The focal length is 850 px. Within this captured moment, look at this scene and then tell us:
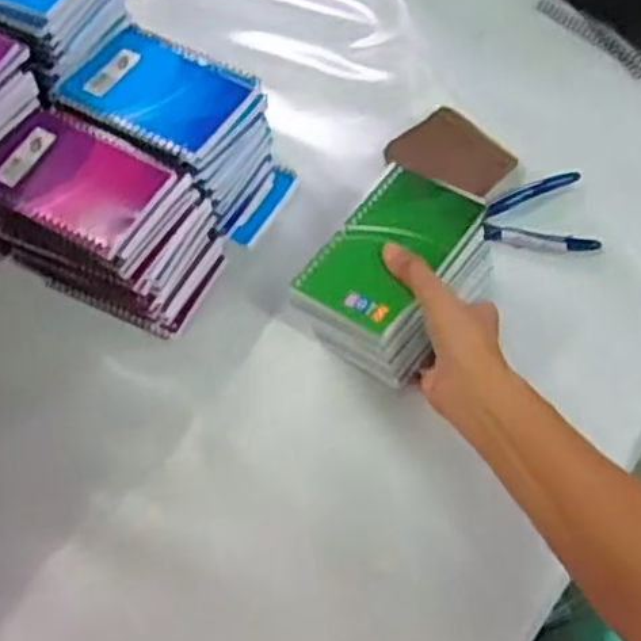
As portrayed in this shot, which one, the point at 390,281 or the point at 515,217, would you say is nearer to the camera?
the point at 390,281

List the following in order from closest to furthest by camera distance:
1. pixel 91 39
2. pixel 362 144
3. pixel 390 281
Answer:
pixel 390 281
pixel 91 39
pixel 362 144

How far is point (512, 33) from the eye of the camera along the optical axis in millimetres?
836

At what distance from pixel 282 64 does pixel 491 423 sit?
513 mm

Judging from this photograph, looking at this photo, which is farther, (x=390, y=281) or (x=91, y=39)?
(x=91, y=39)

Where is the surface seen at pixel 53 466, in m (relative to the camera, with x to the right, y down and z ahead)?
(-0.200, 0.110, 0.658)

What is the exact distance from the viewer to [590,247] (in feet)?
2.280

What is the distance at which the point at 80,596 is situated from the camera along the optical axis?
615 millimetres

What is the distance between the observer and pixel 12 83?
2.159 ft

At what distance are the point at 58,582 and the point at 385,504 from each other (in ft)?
0.784

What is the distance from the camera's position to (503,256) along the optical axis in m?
0.705

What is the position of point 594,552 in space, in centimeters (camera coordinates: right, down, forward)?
(14.2, 12.0, 43.2)

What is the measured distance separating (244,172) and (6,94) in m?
0.191

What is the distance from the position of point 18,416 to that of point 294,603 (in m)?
0.258

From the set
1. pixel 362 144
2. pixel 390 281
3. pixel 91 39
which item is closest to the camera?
pixel 390 281

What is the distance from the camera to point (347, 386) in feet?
2.207

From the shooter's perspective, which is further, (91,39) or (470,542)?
(91,39)

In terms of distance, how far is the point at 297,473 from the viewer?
2.162ft

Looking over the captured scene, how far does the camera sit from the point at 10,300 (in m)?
0.737

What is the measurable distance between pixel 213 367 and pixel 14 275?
20.0 centimetres

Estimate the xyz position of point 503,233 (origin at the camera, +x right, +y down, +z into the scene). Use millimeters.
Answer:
(157, -74, 716)

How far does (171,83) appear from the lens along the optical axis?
675mm

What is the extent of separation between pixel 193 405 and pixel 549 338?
0.944 ft
